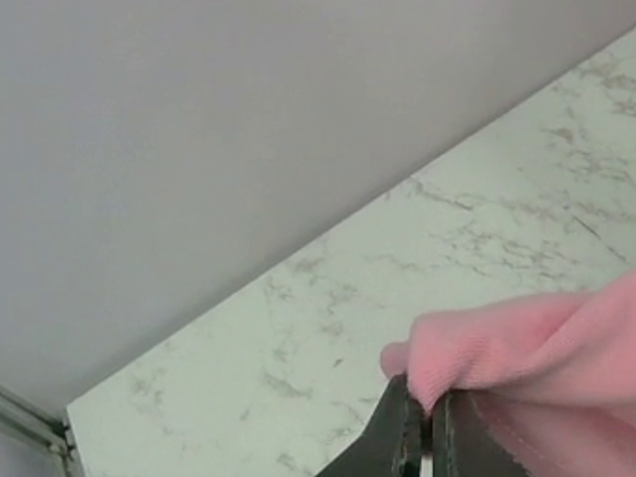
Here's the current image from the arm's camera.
(1) Is the spot at (260, 140) less than 40 cm from the camera? (yes/no)
Solution: no
(2) How much farther off is the spot at (243, 278) than the spot at (51, 56)? [centimetres]
Solution: approx. 22.4 cm
(3) Is the spot at (403, 133) located more distant from the camera compared to the spot at (584, 381)? (yes/no)
Solution: yes
